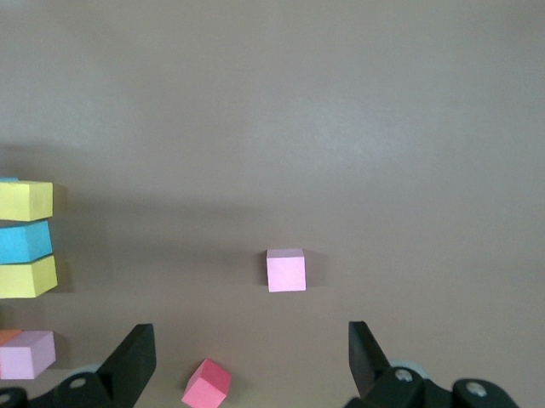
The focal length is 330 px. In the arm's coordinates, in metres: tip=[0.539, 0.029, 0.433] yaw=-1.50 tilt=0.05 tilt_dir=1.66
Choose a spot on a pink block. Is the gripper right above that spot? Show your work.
Pink block: at (284, 263)
Spot straight below the gripper: (277, 210)
Gap right in the picture: about 0.013 m
Gap up in the picture: about -0.082 m
Picture right, in the arm's axes = (cos(yaw), sin(yaw)) = (cos(-1.50), sin(-1.50)) = (0.071, -0.997)
Picture up, in the arm's axes = (-sin(yaw), cos(yaw)) = (0.997, 0.071)
Move = gap right * picture right + gap up * picture up = 0.013 * (0.071, -0.997) + (-0.082) * (0.997, 0.071) = (-0.081, -0.019) m
Goal = tip + move = (0.539, 0.029) + (-0.081, -0.019) = (0.458, 0.010) m
Length of the move = sqrt((-0.081)^2 + (-0.019)^2) = 0.083 m
Lined up (within 0.02 m)? 0.083 >= 0.02, so no
